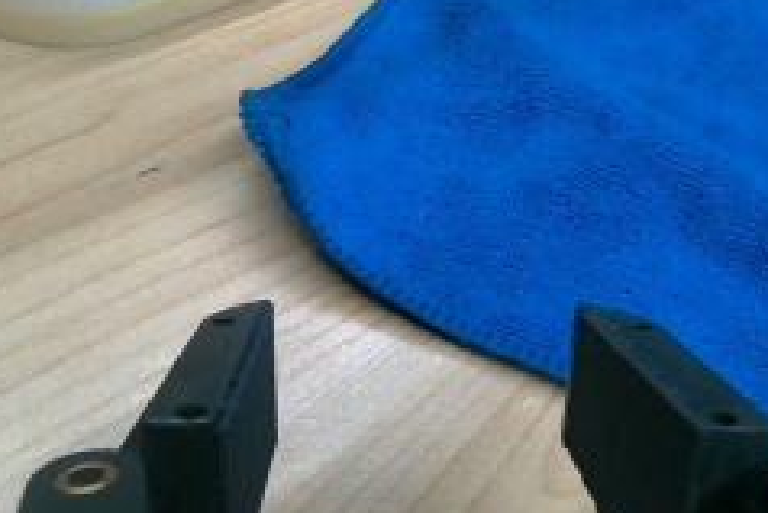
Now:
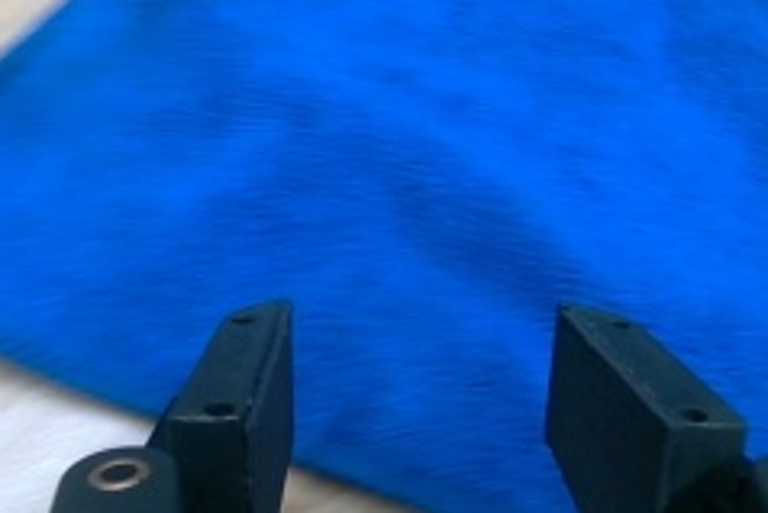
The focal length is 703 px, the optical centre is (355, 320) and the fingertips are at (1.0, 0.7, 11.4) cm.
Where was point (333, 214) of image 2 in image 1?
[629, 209]
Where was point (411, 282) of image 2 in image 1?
[696, 274]
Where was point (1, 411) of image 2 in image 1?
[364, 334]
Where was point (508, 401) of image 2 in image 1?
out of view
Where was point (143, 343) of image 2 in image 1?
[477, 296]
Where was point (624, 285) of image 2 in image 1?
out of view
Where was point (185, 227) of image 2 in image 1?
[507, 205]
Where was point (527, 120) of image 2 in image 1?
out of view
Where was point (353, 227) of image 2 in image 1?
[645, 222]
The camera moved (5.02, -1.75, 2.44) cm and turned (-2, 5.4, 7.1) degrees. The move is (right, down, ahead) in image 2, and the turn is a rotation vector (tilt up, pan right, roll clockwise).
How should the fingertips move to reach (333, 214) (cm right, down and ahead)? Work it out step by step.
Same point in image 1: (629, 209)
Lens distortion: small
With the camera's turn undone = (629, 209) rotated by (2, -5.4, -7.1) degrees = (540, 159)
Parallax in x = 540 - 333 = 207 px
Pixels from centre = 540 - 355 = 185 px
Depth = (focal length * move right - pixels from centre * move ahead) / parallax = (703 * 5.02 - 185 * 2.44) / 207 = (3529.06 - 451.4) / 207 = 3077.66 / 207 = 14.9 cm
Right of the camera = (x - centre x) * depth / focal length = (333 - 355) * 14.9 / 703 = -0.5 cm
Down from the camera = (y - centre y) * depth / focal length = (214 - 320) * 14.9 / 703 = -2.2 cm
Offset = (right, down, depth) - fingertips = (-0.5, -2.2, 14.9) - (1.0, 0.7, 11.4) = (-1.5, -2.9, 3.5) cm
Between the fingers? no
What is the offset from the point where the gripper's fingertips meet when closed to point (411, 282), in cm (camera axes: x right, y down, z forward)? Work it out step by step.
Same point in image 1: (696, 274)
Lens distortion: small
With the camera's turn undone = (696, 274) rotated by (2, -5.4, -7.1) degrees = (609, 215)
Parallax in x = 609 - 411 = 198 px
Pixels from centre = 609 - 355 = 254 px
Depth = (focal length * move right - pixels from centre * move ahead) / parallax = (703 * 5.02 - 254 * 2.44) / 198 = (3529.06 - 619.76) / 198 = 2909.3 / 198 = 14.7 cm
Right of the camera = (x - centre x) * depth / focal length = (411 - 355) * 14.7 / 703 = 1.2 cm
Down from the camera = (y - centre y) * depth / focal length = (282 - 320) * 14.7 / 703 = -0.8 cm
Offset = (right, down, depth) - fingertips = (1.2, -0.8, 14.7) - (1.0, 0.7, 11.4) = (0.2, -1.5, 3.3) cm
Between the fingers? no
